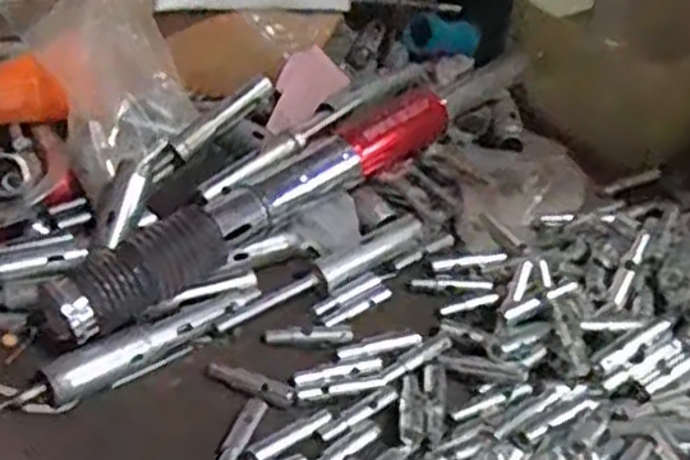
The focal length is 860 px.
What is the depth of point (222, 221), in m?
0.52
